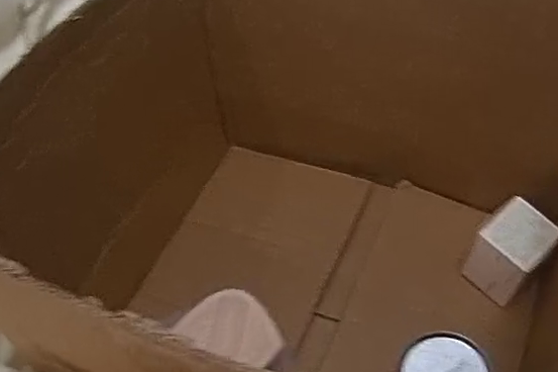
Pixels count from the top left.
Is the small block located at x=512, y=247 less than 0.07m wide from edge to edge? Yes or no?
Yes.
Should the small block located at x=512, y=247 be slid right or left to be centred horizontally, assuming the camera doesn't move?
left
